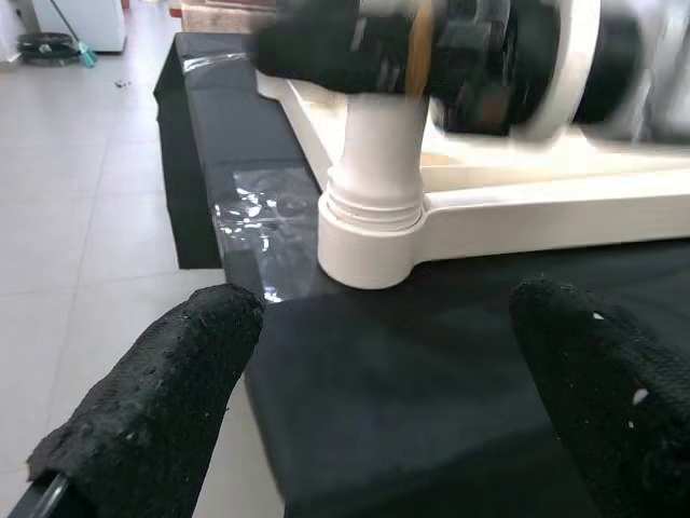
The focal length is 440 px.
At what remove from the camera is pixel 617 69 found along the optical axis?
0.473ft

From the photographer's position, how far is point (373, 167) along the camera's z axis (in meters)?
0.207

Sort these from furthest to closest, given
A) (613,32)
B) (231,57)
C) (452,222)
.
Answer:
(231,57) → (452,222) → (613,32)

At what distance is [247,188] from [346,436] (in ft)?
0.673

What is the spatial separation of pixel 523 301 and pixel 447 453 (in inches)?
4.49

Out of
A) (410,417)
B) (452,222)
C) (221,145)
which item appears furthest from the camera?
(221,145)

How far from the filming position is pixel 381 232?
0.224m

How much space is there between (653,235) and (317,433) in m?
0.284

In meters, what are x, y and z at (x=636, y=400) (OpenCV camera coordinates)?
(0.041, 0.020, 0.062)

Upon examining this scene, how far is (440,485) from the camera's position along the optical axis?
7.29 inches

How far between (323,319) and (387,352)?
0.120 ft

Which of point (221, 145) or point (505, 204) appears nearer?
point (505, 204)

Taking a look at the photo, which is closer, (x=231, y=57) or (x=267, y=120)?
(x=267, y=120)

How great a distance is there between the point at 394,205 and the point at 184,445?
0.167m

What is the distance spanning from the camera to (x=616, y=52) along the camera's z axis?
14.1cm

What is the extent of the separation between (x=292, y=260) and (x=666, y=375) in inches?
8.51

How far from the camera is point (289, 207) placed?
1.017ft

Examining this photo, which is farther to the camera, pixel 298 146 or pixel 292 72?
pixel 298 146

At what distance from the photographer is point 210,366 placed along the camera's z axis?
0.076 m

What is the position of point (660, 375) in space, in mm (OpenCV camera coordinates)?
(44, 16, 61)

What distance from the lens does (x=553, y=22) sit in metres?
0.138

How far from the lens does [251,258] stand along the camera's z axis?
263mm

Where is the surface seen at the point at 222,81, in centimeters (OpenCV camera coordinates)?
(-15.1, -21.5, 52.4)
